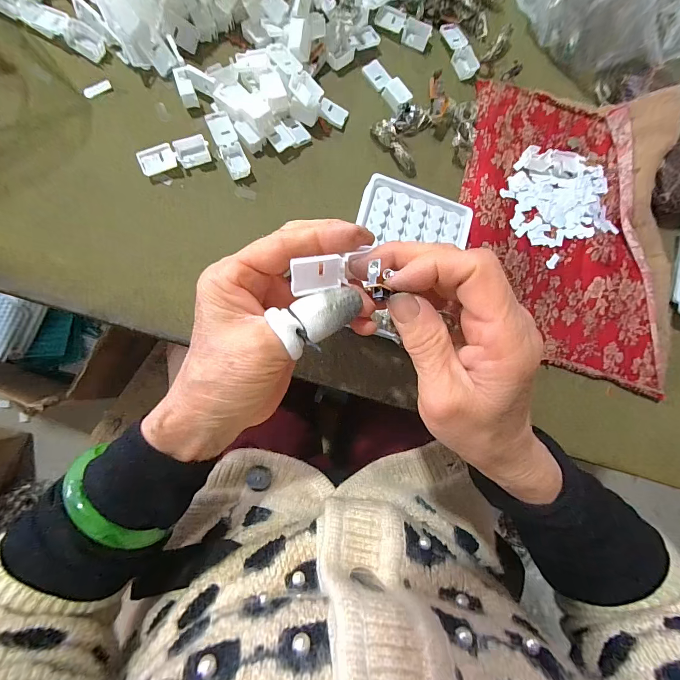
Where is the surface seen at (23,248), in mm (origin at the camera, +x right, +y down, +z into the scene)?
(-247, -72, 270)

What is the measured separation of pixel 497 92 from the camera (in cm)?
34.6

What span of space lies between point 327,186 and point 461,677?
335 millimetres

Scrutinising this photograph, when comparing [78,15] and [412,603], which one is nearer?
[412,603]

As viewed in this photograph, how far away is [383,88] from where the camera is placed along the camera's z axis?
13.00 inches

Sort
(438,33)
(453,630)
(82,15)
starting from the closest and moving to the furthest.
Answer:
(453,630), (82,15), (438,33)

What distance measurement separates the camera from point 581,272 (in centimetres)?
33.7

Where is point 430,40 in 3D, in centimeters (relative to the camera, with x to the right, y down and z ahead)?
(9.1, -30.1, 34.9)

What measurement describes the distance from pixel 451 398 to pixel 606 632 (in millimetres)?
216

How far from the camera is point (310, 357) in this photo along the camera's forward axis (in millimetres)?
296

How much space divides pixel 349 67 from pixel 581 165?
24.9 centimetres

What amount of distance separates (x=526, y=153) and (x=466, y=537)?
1.201 ft

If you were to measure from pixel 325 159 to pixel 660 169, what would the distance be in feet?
1.084

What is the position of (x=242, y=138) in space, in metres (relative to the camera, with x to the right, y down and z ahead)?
(-0.084, -0.174, 0.298)

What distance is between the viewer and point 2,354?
747mm

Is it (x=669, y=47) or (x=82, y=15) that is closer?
(x=82, y=15)

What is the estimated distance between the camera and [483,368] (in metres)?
0.155

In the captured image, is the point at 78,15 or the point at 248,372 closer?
the point at 248,372

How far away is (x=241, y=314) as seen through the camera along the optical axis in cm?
17.8

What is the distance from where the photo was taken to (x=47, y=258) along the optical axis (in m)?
0.273

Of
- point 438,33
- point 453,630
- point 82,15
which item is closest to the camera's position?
point 453,630

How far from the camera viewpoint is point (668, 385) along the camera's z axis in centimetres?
35.5

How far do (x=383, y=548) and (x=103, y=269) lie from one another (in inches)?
11.48
